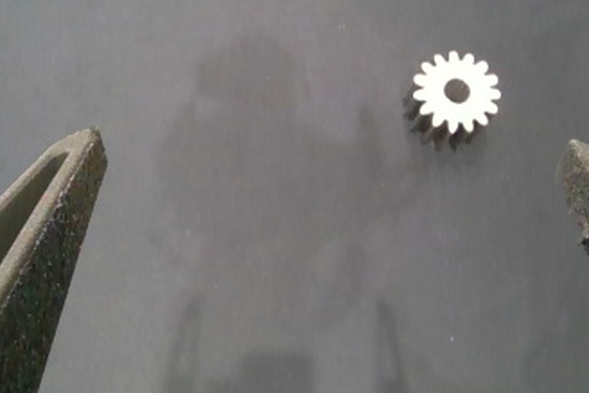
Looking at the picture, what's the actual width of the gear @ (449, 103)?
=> The gear @ (449, 103): about 5.6 centimeters.
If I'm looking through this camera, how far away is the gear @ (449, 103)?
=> Around 33.4 centimeters.
